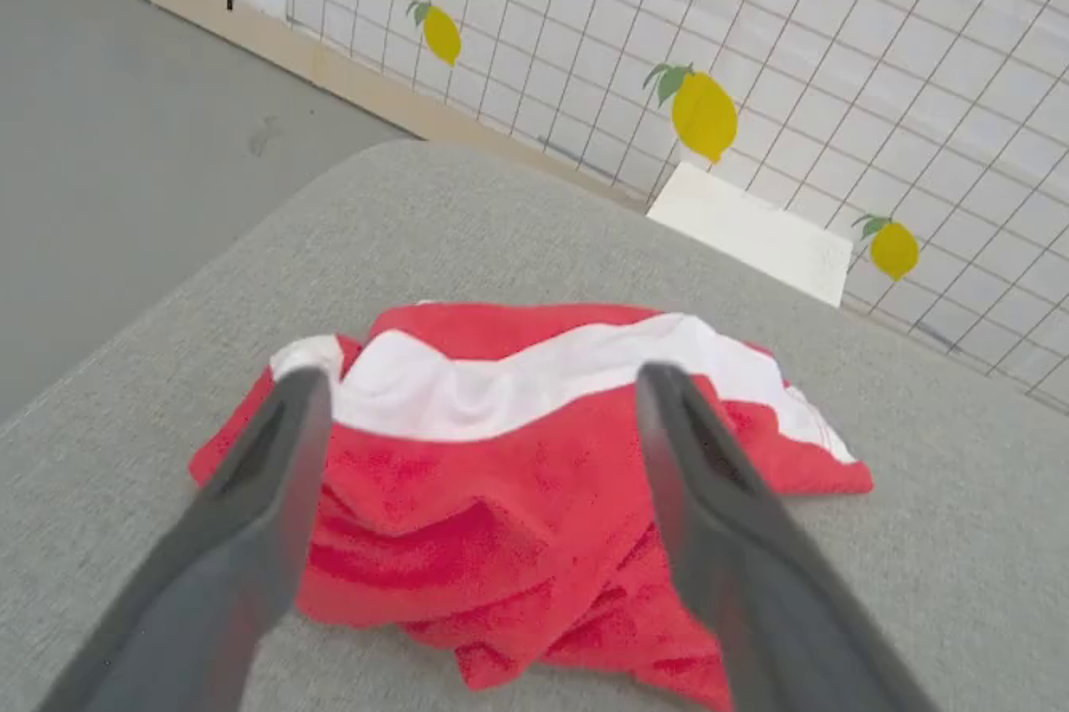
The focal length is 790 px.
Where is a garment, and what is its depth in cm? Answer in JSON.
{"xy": [484, 546], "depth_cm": 21.5}
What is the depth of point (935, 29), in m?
0.732
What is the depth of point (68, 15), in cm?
114.8
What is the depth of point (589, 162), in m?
0.982
